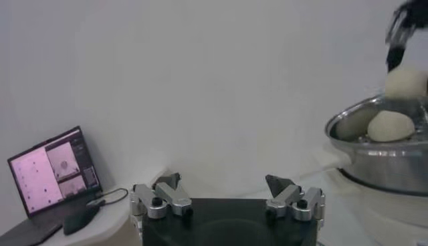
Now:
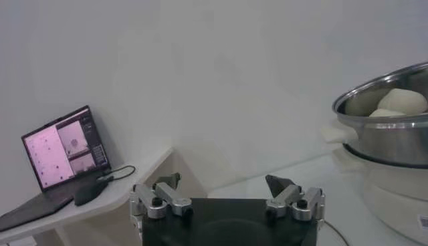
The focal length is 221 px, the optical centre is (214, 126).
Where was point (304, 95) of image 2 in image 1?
[296, 115]
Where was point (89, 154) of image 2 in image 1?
[80, 177]
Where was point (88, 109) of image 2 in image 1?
[79, 130]
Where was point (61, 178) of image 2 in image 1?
[50, 202]
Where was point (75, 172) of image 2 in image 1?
[64, 195]
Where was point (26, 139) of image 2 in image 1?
[12, 161]
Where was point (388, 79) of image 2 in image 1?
[375, 101]
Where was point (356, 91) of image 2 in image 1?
[346, 113]
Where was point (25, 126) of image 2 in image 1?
[12, 148]
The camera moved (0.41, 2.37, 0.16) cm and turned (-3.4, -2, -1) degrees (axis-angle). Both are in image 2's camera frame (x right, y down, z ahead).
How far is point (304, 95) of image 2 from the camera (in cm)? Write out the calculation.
Same point in image 1: (296, 115)
Lens distortion: small
Without the rotation = (296, 115) rotated by (3.4, 2, 1) degrees = (306, 103)
Disparity in y = 103 - 95 = 8 px, too small to triangulate
Depth ≈ 68.3 cm
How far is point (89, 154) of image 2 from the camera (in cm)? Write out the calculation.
Same point in image 1: (80, 177)
Lens distortion: small
Without the rotation = (80, 177) rotated by (3.4, 2, 1) degrees = (91, 160)
Disparity in y = 160 - 154 = 6 px, too small to triangulate
Depth ≈ 86.5 cm
